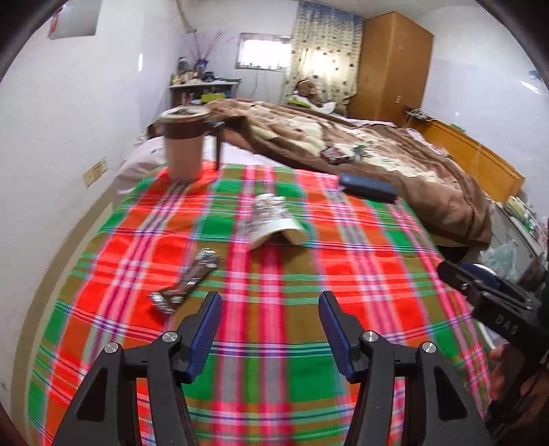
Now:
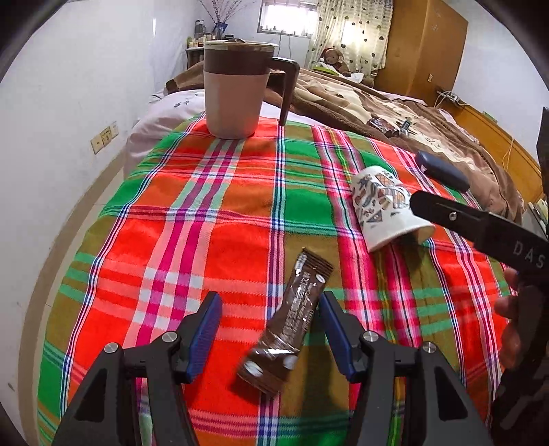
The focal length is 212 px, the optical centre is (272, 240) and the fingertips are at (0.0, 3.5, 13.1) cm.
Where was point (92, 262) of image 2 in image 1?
[93, 257]
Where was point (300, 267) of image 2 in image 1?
[199, 257]
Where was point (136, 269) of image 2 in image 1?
[116, 259]
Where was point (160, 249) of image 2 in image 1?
[130, 250]
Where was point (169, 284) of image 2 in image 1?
[131, 266]
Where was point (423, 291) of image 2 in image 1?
[292, 276]
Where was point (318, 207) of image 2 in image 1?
[225, 226]
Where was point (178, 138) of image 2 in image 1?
[149, 183]
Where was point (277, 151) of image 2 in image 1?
[209, 191]
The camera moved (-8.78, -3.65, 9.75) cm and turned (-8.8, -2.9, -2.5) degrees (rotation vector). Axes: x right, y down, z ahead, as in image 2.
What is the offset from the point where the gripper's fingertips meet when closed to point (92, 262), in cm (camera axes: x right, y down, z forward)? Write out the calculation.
In image 1: (93, 257)
Lens distortion: large, but it has little effect on this depth
Corrected for the turn = (93, 257) rotated by (8.8, 2.9, 2.5) degrees = (110, 217)
Shift in y = 217 - 262 = -45 px
Pixels from centre = 217 - 240 = -23 px
Depth = (focal length * move down - pixels from centre * move ahead) / shift = (212 * (-3.65) - (-23) * 9.75) / (-45) = (-773.8 - (-224.25)) / (-45) = -549.55 / (-45) = 12.2 cm
Right of the camera ≈ -14.2 cm
Down from the camera ≈ 1.7 cm
Offset = (right, down, depth) - fingertips = (-14.2, 1.7, 12.2) - (0.0, 3.5, 13.1) = (-14.2, -1.8, -0.9) cm
Would closing now pinch that exact spot? no
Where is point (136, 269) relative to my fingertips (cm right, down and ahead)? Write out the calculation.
In image 1: (116, 259)
Lens distortion: large, but it has little effect on this depth
Corrected for the turn = (116, 259) rotated by (8.8, 2.9, 2.5) degrees = (132, 220)
Shift in y = 220 - 269 = -49 px
Pixels from centre = 220 - 240 = -20 px
Depth = (focal length * move down - pixels from centre * move ahead) / shift = (212 * (-3.65) - (-20) * 9.75) / (-49) = (-773.8 - (-195)) / (-49) = -578.8 / (-49) = 11.8 cm
Right of the camera ≈ -8.9 cm
Down from the camera ≈ 1.9 cm
Offset = (right, down, depth) - fingertips = (-8.9, 1.9, 11.8) - (0.0, 3.5, 13.1) = (-8.9, -1.6, -1.3) cm
Would closing now pinch that exact spot? no
